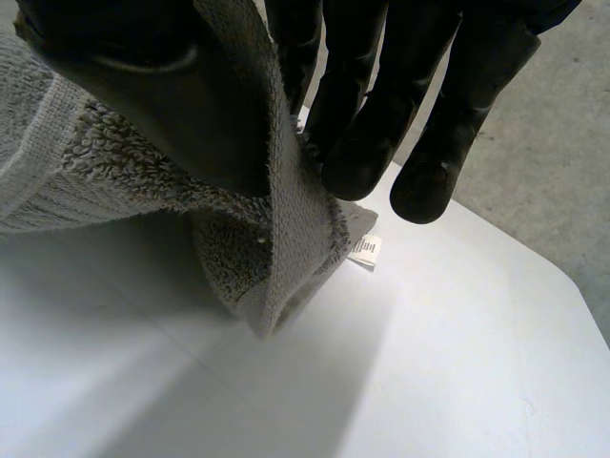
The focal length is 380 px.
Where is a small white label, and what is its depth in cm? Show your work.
Position in the image: (364, 248)
Edges: (355, 244), (378, 255)
Size in pixels = sqrt((378 - 355)^2 + (255 - 244)^2) = 25 px
True size: about 2.1 cm
Distance from the camera = focal length * true size / size in pixels = 380 * 2.1 / 25 = 31.9 cm
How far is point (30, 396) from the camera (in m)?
0.125
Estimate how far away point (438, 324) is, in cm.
27.9
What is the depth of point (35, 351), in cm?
13.7
